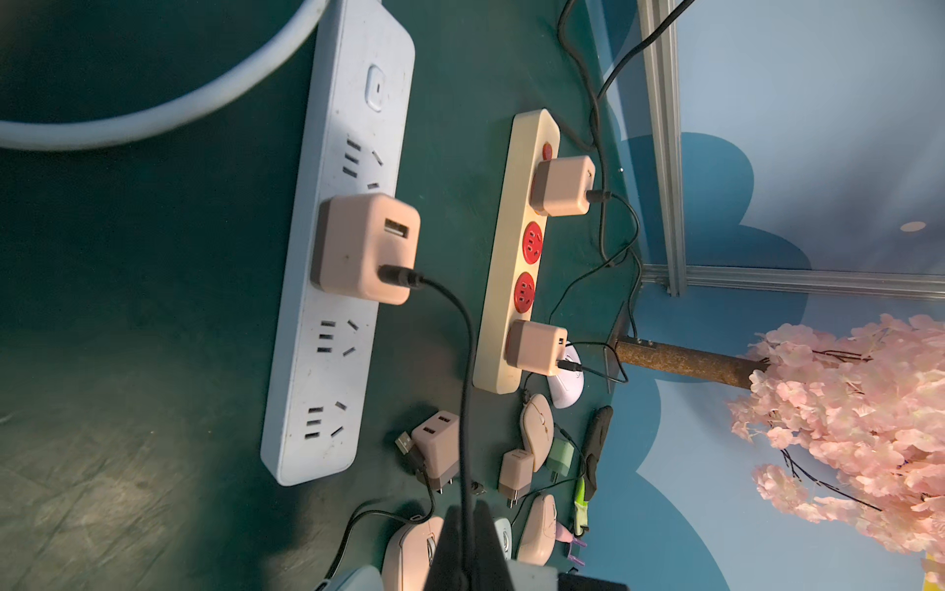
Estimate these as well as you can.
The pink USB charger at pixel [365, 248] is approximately 49 millimeters in width.
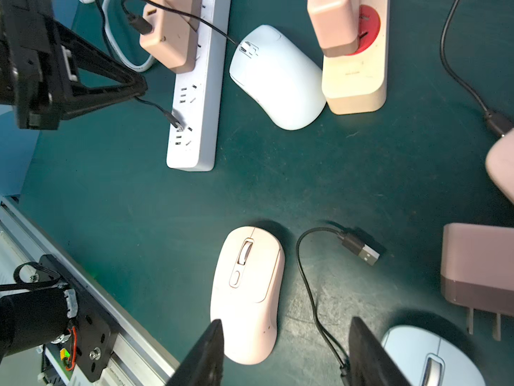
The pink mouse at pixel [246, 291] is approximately 57 millimeters in width.
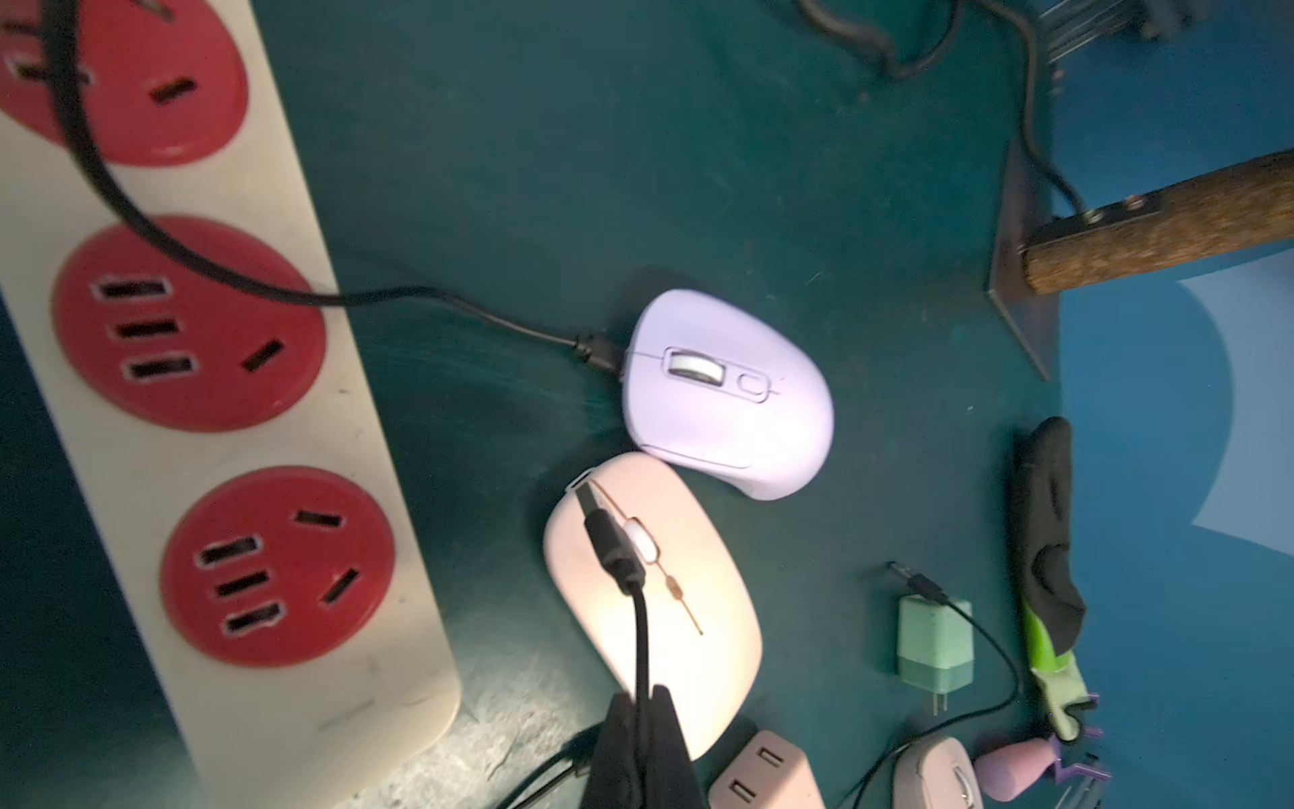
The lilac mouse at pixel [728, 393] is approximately 56 millimeters in width.
